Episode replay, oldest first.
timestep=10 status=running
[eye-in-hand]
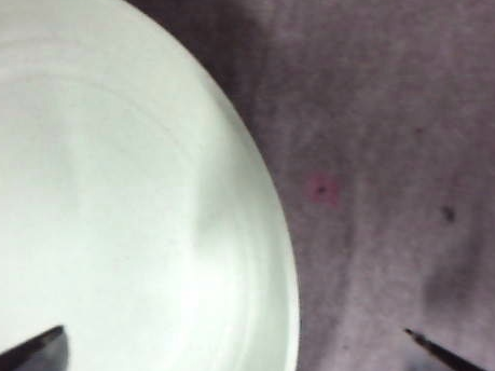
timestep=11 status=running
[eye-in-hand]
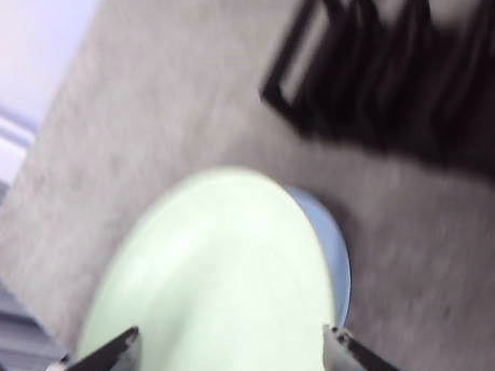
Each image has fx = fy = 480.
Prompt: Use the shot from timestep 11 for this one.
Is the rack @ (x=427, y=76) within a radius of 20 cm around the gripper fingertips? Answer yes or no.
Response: No

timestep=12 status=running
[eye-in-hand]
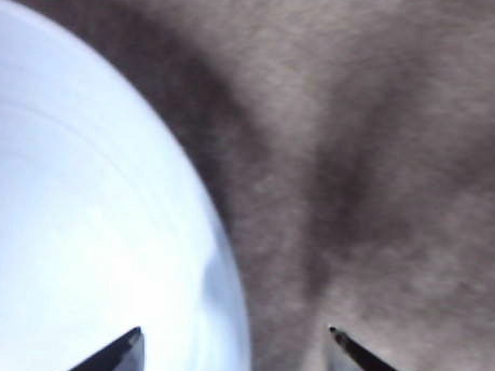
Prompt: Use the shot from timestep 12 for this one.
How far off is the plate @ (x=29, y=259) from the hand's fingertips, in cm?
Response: 8.4 cm

